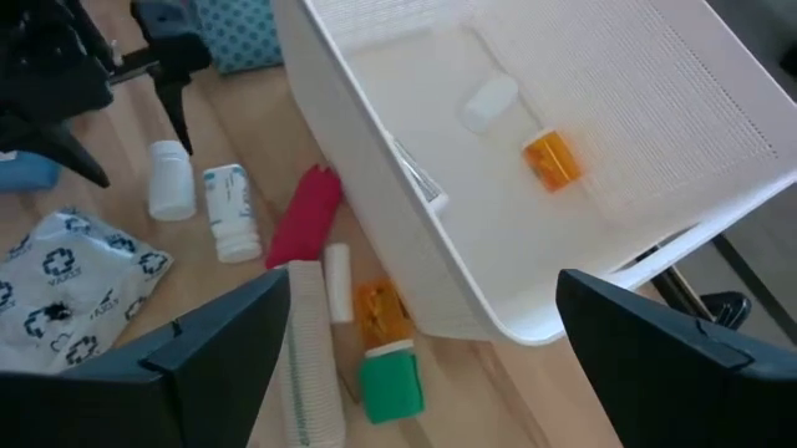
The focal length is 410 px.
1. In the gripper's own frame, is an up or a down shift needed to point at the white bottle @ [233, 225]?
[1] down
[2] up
[1] down
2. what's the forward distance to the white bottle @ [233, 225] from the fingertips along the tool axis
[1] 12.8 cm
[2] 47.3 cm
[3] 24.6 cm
[3] 24.6 cm
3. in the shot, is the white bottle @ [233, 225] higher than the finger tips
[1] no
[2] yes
[2] yes
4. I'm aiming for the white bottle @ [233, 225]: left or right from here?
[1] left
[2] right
[1] left
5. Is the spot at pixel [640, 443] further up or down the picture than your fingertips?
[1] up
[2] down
[2] down
